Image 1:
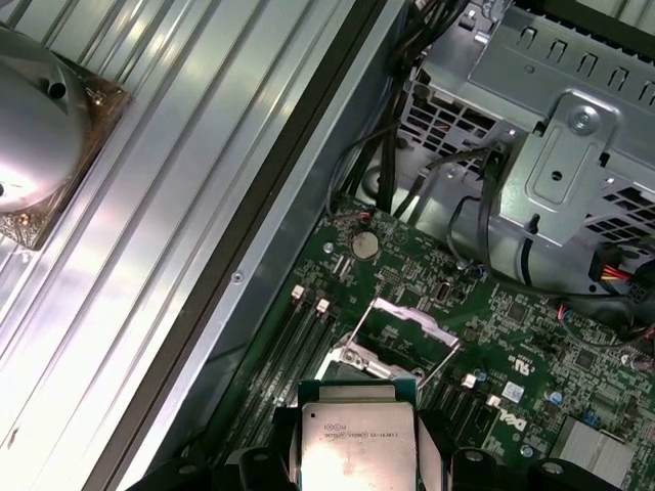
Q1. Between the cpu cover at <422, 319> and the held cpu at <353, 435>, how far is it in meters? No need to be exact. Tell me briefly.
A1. About 0.16 metres, straight-line.

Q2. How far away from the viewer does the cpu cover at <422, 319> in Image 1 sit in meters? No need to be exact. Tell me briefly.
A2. Depth: 0.30 metres.

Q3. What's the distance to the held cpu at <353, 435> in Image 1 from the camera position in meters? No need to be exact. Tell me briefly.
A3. It's 0.15 metres away.

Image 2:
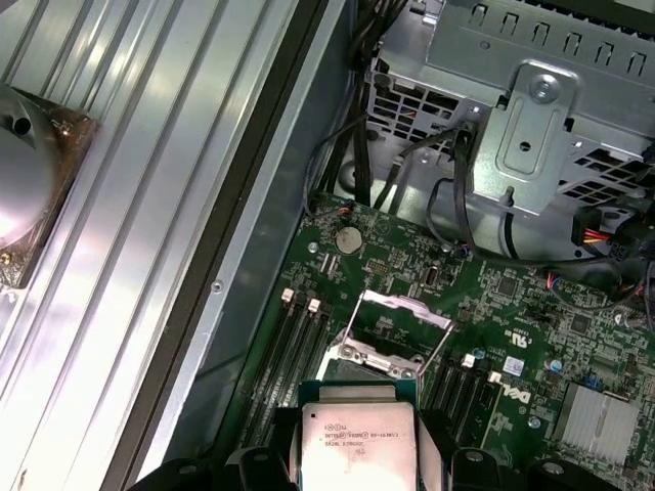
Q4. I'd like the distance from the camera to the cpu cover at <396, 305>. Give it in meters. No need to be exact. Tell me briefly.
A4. 0.26 metres from the camera.

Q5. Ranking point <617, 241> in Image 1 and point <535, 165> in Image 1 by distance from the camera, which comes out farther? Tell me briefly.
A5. Point <617, 241> in Image 1 sits farther back.

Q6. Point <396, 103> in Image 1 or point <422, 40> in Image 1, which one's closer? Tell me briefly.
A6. Point <422, 40> in Image 1 is closer to the camera.

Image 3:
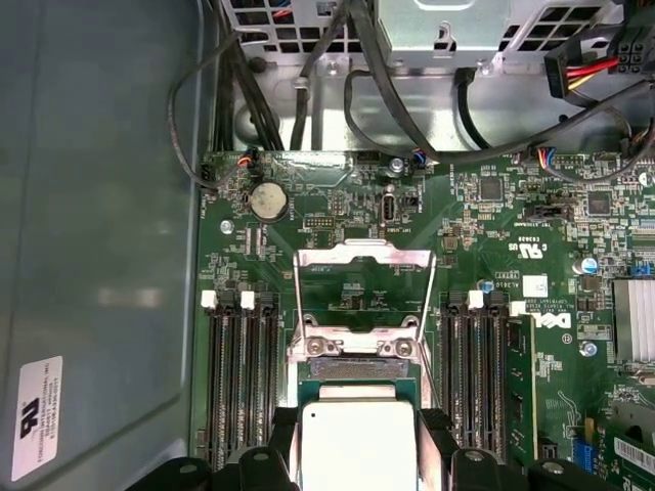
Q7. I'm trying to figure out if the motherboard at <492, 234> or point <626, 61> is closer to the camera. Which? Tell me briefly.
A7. Point <626, 61> sits closer.

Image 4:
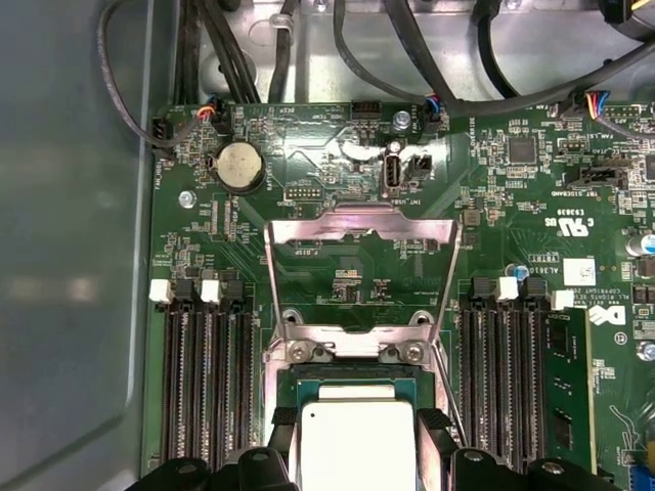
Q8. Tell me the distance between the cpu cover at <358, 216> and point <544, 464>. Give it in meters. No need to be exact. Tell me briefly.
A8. Looks like 0.08 metres.

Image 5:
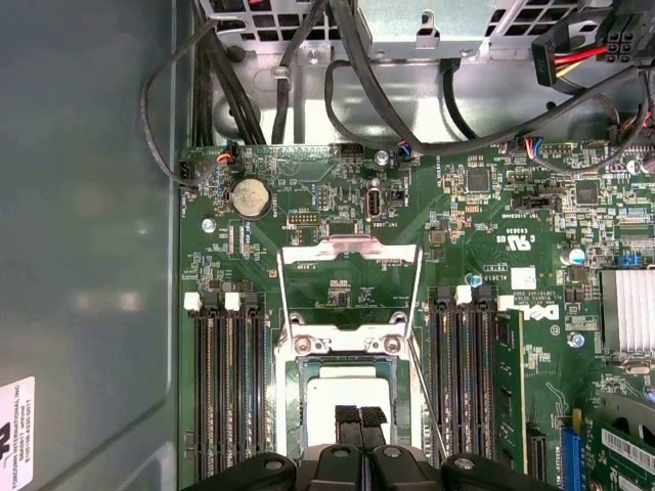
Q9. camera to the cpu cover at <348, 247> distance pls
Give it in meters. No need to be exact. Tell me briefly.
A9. Close to 0.22 metres.

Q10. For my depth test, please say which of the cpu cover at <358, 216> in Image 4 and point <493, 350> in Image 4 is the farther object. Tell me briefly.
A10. It's point <493, 350> in Image 4.

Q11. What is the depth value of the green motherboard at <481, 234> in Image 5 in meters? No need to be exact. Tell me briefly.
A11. Maybe 0.22 metres.

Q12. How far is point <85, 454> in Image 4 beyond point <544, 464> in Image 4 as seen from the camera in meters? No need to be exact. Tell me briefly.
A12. 0.04 metres, approximately.

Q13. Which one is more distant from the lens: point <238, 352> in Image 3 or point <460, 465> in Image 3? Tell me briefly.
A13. Farther: point <238, 352> in Image 3

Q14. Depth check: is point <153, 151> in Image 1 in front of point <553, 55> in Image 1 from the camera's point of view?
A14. Nope

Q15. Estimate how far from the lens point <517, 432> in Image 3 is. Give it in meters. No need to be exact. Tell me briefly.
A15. Roughly 0.19 metres.

